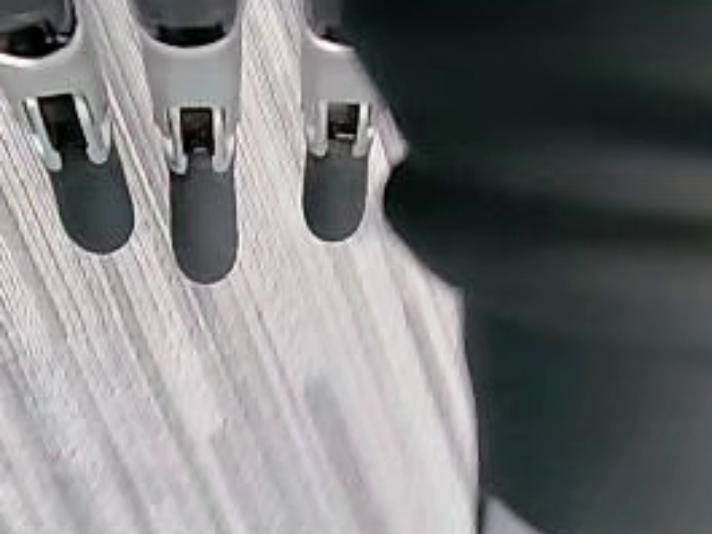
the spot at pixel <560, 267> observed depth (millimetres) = 56
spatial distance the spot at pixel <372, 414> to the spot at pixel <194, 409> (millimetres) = 162
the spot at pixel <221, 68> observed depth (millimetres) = 145
